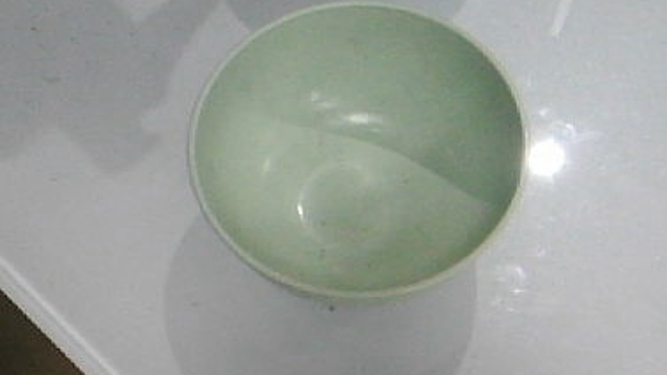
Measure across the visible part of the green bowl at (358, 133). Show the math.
Real size: about 12.7 cm
Edge pixels: (248, 39), (466, 257)
Apparent size = sqrt((466 - 248)^2 + (257 - 39)^2) = 308 px
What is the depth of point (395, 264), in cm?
38.0
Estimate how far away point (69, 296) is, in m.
0.39
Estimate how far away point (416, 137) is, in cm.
40.1
